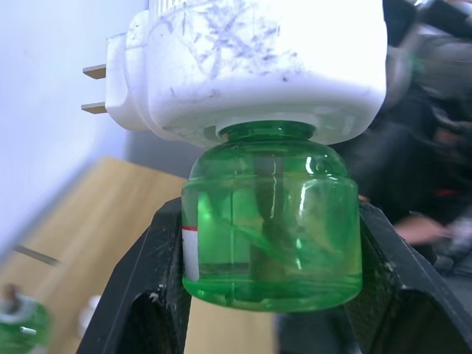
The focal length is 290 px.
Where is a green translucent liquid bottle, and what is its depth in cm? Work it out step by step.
Pixel: (271, 236)
Endpoints: (268, 121), (273, 310)
Apparent span = sqrt((273 - 268)**2 + (310 - 121)**2) = 189 px
Actual span ~ 4.0 cm
Distance from the camera = focal length * actual span / apparent span = 290 * 4.0 / 189 = 6.1 cm
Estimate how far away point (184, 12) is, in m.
0.058
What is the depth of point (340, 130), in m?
0.075
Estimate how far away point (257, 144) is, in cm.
6.4
